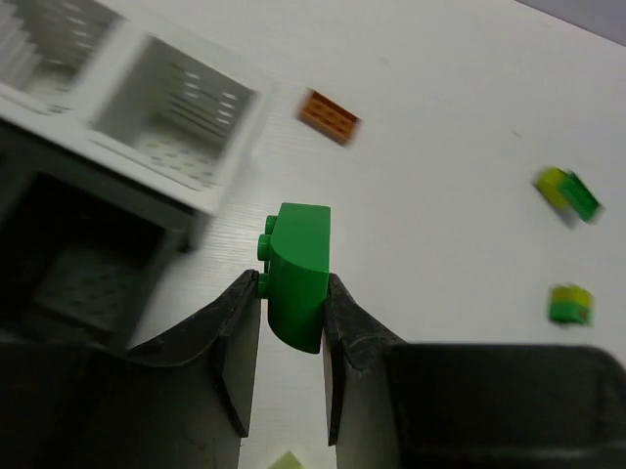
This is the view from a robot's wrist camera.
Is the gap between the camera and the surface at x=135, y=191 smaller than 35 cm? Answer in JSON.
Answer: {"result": true}
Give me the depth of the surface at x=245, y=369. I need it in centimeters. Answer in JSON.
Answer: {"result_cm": 10.8}
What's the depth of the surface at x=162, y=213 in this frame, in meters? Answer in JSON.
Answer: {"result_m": 0.223}
